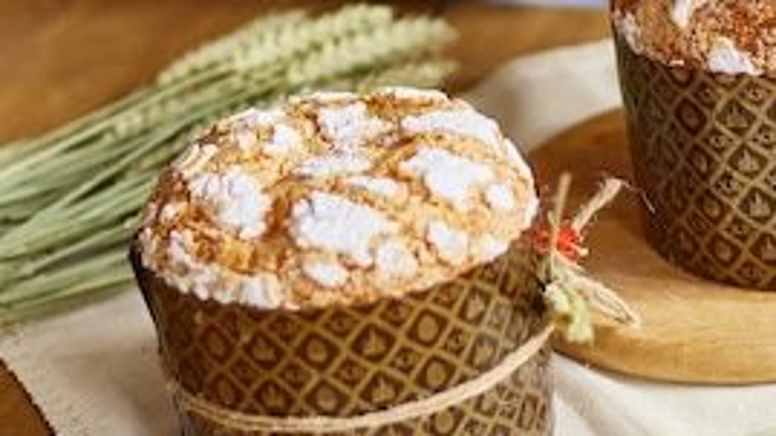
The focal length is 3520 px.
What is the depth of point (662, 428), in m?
1.23
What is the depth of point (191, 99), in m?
1.42
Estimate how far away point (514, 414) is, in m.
1.20
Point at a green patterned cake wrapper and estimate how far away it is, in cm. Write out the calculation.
Location: (362, 399)
Opposite edges: (180, 414), (549, 385)
Apparent size = √((549 − 180)² + (414 − 385)²) = 370 px
True size ≈ 12.4 cm
Distance = focal length × true size / apparent size = 3520 × 12.4 / 370 = 118.0 cm
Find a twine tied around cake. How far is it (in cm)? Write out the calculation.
Location: (362, 420)
Opposite edges: (177, 411), (546, 342)
Apparent size = √((546 − 177)² + (411 − 342)²) = 375 px
True size ≈ 12.5 cm
Distance = focal length × true size / apparent size = 3520 × 12.5 / 375 = 117.3 cm
